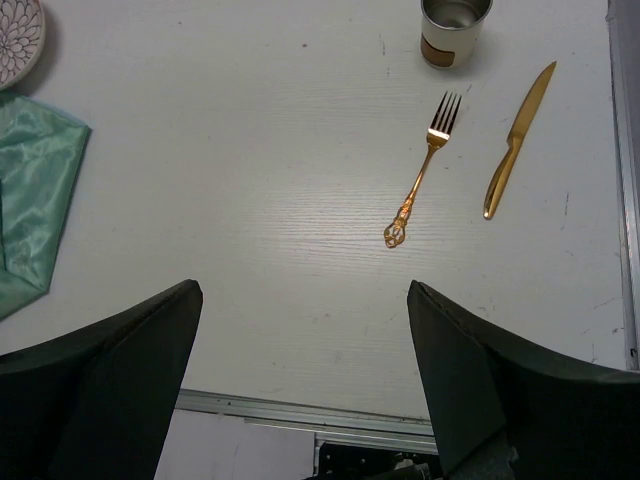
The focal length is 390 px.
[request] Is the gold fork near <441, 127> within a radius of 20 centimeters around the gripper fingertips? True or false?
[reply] false
